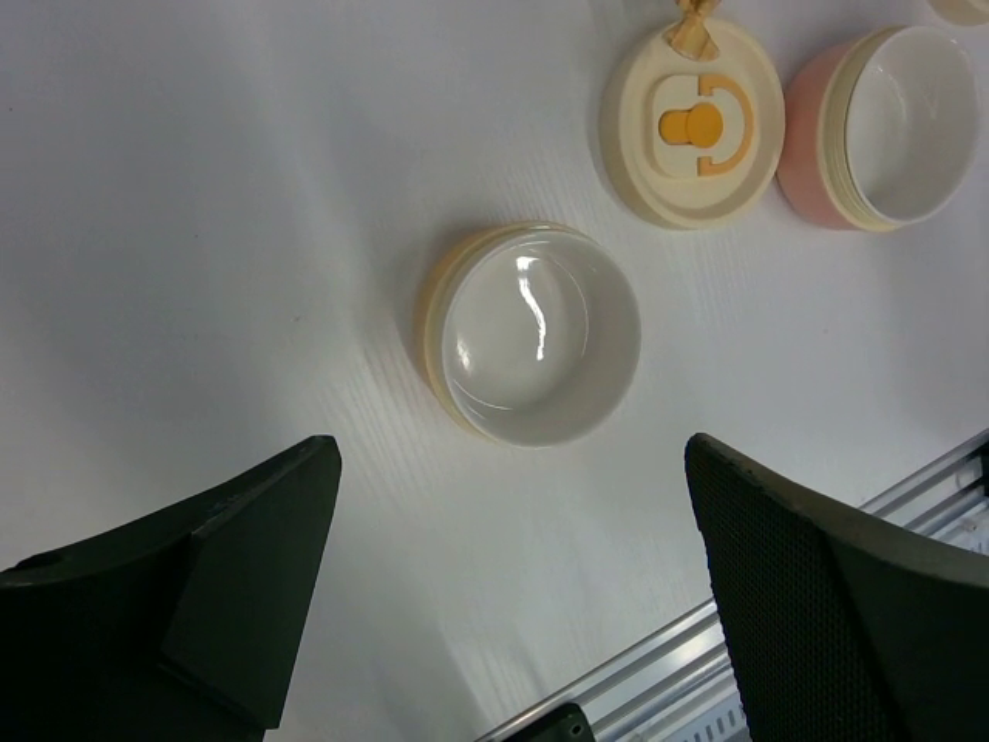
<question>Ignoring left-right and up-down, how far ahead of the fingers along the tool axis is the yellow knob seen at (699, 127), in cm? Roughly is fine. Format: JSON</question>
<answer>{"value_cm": 25}</answer>
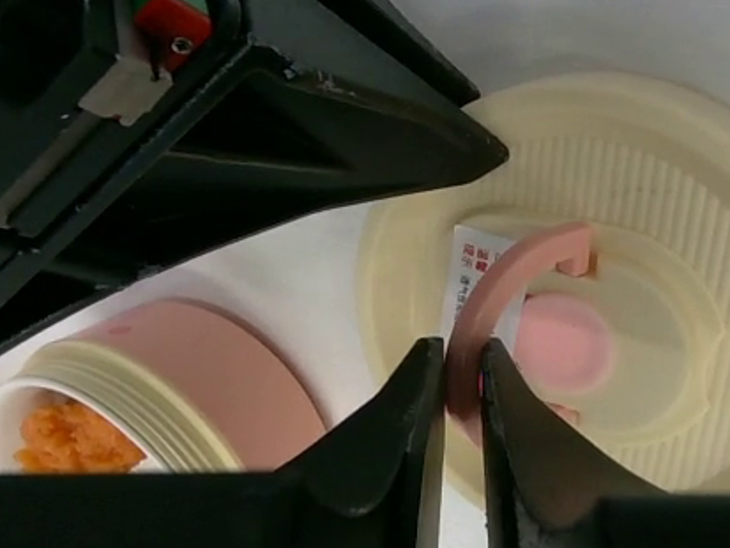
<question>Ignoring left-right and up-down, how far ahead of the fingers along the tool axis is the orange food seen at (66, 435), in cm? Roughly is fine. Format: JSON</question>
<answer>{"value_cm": 2}</answer>
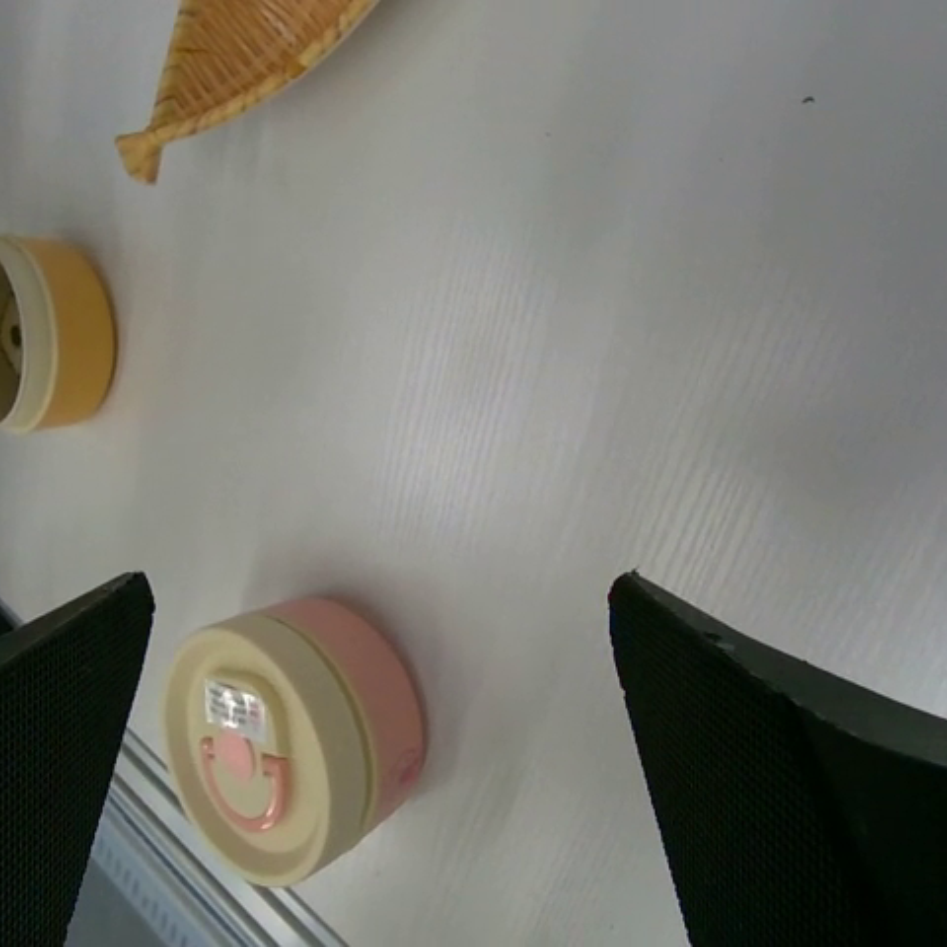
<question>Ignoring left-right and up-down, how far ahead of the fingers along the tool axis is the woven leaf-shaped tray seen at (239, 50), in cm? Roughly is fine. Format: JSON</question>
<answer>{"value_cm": 28}</answer>
